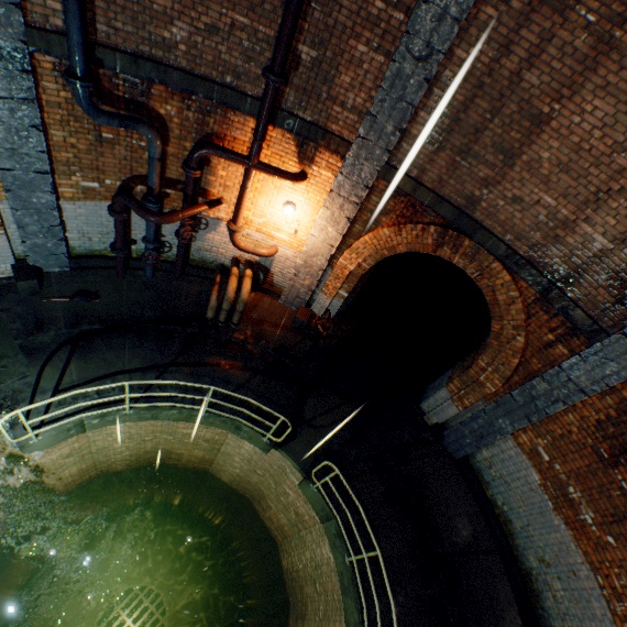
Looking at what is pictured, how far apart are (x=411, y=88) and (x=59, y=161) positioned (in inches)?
236

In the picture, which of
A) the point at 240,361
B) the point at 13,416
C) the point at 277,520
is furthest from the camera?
the point at 277,520

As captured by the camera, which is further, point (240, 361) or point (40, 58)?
point (240, 361)

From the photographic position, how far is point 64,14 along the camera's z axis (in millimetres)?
4534

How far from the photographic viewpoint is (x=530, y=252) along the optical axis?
6114 millimetres

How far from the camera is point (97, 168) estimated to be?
652 cm

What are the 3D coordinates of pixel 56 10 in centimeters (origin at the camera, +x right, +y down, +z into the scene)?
(-335, -396, 474)

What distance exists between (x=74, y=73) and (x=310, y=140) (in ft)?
11.7

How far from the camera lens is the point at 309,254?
26.7ft

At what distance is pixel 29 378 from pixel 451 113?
8.81 meters

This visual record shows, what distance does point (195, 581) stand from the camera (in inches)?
567

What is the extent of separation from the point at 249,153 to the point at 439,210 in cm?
365

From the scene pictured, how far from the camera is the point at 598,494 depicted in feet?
19.6

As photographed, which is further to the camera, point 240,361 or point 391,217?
point 240,361

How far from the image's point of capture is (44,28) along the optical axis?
483 cm

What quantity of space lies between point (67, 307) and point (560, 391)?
990cm

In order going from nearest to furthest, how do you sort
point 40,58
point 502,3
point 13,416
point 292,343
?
point 502,3 → point 40,58 → point 13,416 → point 292,343

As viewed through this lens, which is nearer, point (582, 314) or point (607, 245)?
point (607, 245)

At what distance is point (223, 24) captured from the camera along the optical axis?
5.26 m

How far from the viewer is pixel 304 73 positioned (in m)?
5.74

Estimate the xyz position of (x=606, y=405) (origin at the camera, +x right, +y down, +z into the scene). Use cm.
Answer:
(499, 156, 582)

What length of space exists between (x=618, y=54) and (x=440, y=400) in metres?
6.98

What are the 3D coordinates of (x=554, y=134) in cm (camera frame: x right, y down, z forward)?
(363, -268, 521)
